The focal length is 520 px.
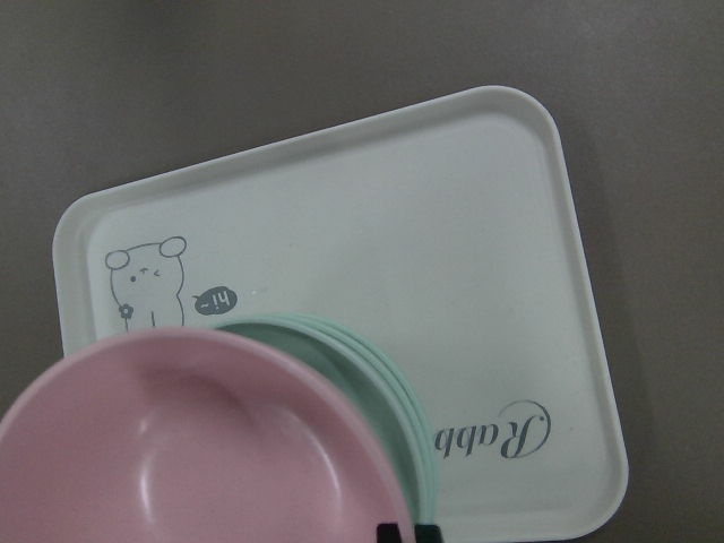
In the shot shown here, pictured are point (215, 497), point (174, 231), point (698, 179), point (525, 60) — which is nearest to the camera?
point (215, 497)

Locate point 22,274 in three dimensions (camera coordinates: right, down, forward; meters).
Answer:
(-0.230, 0.003, 0.352)

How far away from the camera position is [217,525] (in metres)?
0.20

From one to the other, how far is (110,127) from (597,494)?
0.35 metres

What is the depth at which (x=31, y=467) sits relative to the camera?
0.19 metres

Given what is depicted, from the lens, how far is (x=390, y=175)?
0.930ft

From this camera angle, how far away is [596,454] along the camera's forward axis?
0.818 ft

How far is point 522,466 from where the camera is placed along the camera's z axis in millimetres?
258

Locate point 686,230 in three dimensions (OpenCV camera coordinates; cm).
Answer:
(15.2, -1.9, 24.6)

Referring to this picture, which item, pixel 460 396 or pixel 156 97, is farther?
pixel 156 97

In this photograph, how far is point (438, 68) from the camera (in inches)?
11.05

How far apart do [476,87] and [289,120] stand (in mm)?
107

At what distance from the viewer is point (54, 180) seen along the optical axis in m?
0.35

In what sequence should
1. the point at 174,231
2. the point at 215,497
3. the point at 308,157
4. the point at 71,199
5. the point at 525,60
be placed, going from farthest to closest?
the point at 71,199, the point at 174,231, the point at 308,157, the point at 525,60, the point at 215,497

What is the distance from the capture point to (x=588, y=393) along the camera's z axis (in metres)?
0.25

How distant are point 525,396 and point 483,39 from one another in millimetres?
186

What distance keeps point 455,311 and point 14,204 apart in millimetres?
306

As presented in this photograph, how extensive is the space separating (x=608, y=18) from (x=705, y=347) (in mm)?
166

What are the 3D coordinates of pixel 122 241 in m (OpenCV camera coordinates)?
(-0.152, -0.018, 0.330)

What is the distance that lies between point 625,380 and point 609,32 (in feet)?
0.56

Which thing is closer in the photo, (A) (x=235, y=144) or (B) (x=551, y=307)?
(B) (x=551, y=307)

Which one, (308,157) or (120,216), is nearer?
(308,157)

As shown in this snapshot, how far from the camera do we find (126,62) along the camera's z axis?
1.103ft
